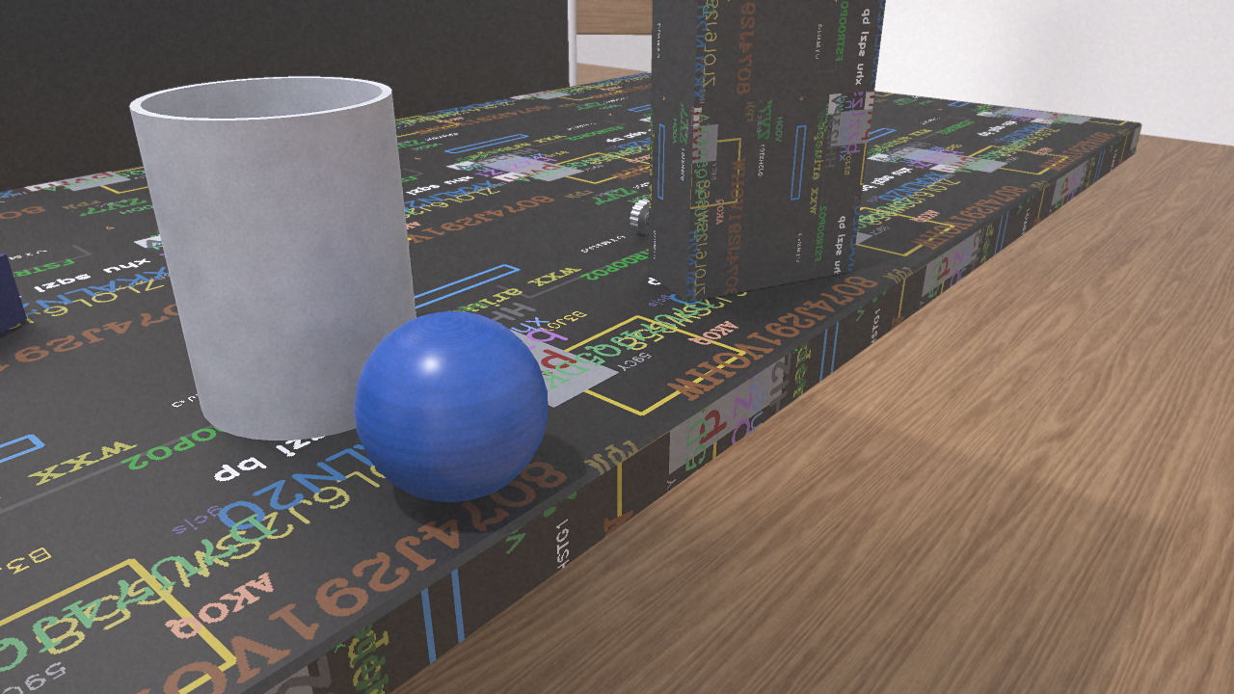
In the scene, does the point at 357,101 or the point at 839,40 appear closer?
the point at 357,101

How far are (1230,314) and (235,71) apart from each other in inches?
93.62

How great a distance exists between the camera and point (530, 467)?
11.16 inches

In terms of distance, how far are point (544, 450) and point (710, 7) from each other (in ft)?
0.63

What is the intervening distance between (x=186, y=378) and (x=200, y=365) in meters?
0.05

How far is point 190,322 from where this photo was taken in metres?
0.29

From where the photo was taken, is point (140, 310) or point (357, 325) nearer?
point (357, 325)

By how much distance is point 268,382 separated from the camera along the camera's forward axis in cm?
28.9

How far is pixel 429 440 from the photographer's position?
235mm

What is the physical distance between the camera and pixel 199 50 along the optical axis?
831mm

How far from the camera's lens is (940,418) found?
1.76m

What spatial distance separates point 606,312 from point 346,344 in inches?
5.35

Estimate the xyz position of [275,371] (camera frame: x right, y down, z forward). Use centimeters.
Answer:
(-11.2, 0.8, 28.7)

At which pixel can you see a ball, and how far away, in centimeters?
(450, 406), 23.5 centimeters

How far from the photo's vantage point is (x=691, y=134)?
1.225 feet

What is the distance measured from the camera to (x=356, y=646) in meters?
0.22

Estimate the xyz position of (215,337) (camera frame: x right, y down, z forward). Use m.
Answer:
(-0.131, -0.003, 0.285)

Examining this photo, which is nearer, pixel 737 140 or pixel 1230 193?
pixel 737 140
